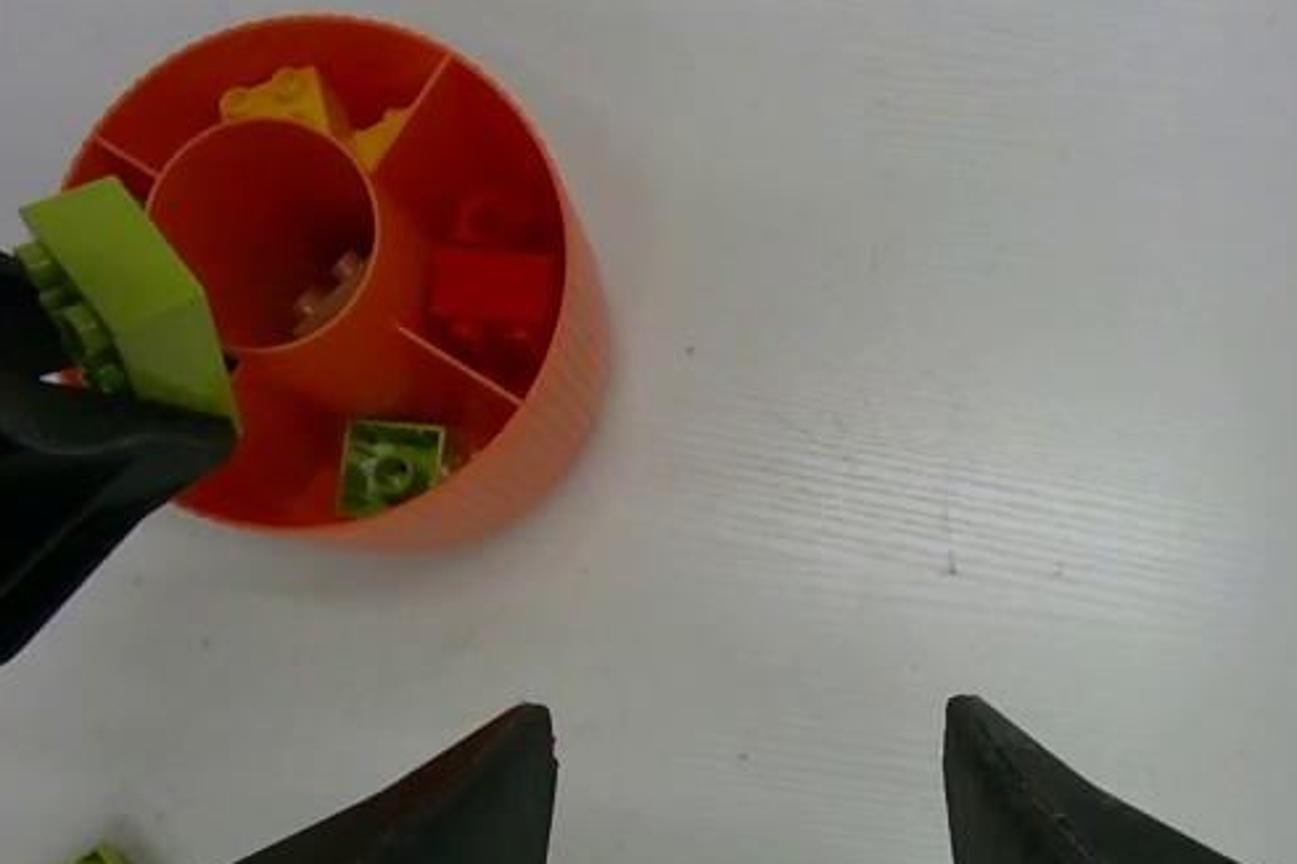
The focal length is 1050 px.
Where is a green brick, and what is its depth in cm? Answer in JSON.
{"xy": [96, 252], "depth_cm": 20.1}
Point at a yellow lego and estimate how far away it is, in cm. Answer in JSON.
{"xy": [294, 93], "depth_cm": 30.3}
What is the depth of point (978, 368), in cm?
37.7
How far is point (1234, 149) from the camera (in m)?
0.382
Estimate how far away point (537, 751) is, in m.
0.139
